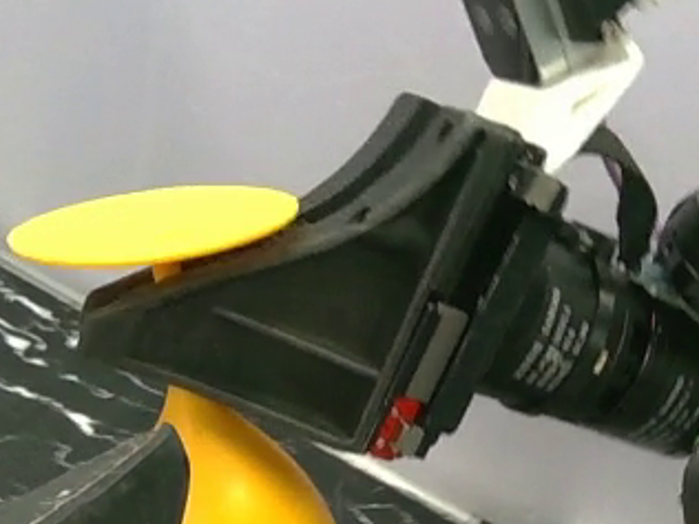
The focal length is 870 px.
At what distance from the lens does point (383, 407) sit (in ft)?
0.786

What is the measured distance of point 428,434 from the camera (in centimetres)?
24.1

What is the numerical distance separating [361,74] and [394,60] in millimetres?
29

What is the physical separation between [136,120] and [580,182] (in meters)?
0.397

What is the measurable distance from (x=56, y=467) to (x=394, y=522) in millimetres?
282

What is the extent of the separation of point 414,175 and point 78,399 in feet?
2.002

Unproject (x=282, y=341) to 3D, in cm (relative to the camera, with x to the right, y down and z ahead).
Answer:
(-1.8, 2.2, 23.9)

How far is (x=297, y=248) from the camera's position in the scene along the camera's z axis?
9.10 inches

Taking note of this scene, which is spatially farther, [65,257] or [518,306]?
[518,306]

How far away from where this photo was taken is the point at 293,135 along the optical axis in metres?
0.720

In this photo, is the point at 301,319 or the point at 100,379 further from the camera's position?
the point at 100,379

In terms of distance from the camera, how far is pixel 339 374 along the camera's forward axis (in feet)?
0.794

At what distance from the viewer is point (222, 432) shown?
250 millimetres

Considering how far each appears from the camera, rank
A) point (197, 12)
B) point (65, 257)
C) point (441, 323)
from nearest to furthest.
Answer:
point (65, 257), point (441, 323), point (197, 12)

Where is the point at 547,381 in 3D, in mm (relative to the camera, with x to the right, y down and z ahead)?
(60, 36, 258)

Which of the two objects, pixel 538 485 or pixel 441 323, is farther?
pixel 538 485

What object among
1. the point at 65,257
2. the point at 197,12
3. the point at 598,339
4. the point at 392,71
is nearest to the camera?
the point at 65,257

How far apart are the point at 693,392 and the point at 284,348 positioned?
13.6 cm

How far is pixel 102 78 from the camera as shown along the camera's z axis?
0.792 meters

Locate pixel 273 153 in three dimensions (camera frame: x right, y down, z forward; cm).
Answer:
(-6.1, -8.8, 73.6)

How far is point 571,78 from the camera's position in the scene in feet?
0.800

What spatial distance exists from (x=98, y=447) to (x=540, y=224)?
1.931ft

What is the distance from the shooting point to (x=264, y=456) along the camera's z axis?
0.254m
